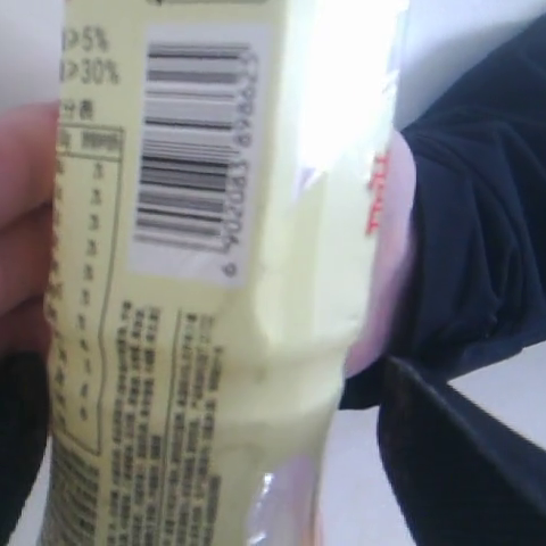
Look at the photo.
Relative to the gripper, the black sleeve seen at 495,290 is on the right.
Ignoring sideways offset, the black sleeve seen at 495,290 is ahead of the fingertips along the gripper's pointing direction by 6cm.
